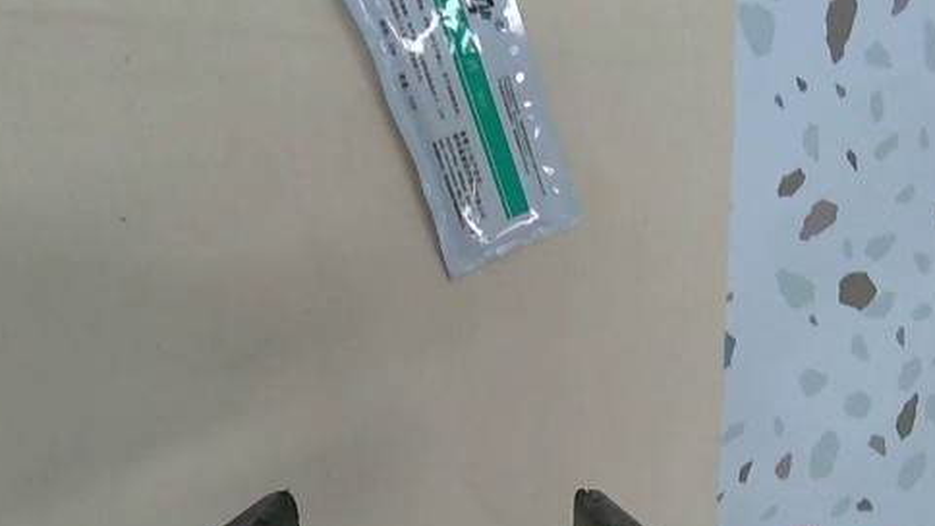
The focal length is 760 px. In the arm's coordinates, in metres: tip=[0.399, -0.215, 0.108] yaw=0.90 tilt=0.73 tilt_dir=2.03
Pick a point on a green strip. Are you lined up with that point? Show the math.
Green strip: pixel (462, 41)
Spot straight below the gripper: (343, 402)
Offset right in the picture ≈ 0.038 m
Offset up in the picture ≈ 0.105 m
Picture right, in the arm's axes = (cos(yaw), sin(yaw)) = (cos(0.90), sin(0.90)) = (0.622, 0.783)
Picture up, in the arm's axes = (-sin(yaw), cos(yaw)) = (-0.783, 0.622)
Move = offset right × picture right + offset up × picture up = 0.038 × (0.622, 0.783) + 0.105 × (-0.783, 0.622) = (-0.059, 0.095) m
New position = tip + move = (0.399, -0.215) + (-0.059, 0.095) = (0.340, -0.120) m
Length of the move = √((-0.059)² + 0.095²) = 0.112 m
Lined up (within 0.02 m)? 0.112 ≥ 0.02, so no
